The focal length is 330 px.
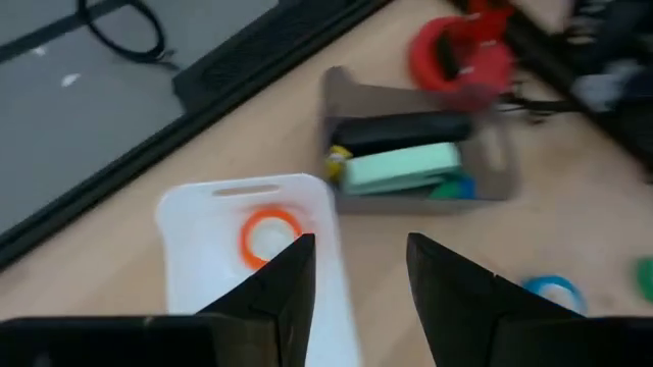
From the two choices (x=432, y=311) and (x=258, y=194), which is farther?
(x=258, y=194)

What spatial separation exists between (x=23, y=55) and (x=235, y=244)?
5.116 ft

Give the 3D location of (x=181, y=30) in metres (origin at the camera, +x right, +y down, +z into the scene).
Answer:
(-0.647, -0.687, 1.434)

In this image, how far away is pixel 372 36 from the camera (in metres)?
0.461

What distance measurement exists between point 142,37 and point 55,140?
0.566 meters

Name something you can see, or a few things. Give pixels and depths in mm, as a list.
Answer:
- white plastic bin [194, 259]: 302 mm

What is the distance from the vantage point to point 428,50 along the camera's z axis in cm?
43.1

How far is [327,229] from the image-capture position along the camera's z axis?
280mm

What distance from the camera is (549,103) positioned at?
0.451 m

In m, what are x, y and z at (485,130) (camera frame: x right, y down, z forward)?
(0.176, -0.063, 0.371)

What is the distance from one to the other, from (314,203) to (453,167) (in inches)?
5.97

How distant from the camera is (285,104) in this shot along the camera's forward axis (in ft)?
1.316

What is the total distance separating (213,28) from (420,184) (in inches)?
57.29

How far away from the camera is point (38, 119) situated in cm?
116.2

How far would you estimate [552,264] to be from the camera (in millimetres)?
387

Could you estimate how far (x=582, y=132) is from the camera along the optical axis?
468mm

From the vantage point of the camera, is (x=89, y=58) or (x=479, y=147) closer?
(x=479, y=147)

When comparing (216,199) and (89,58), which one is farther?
(89,58)
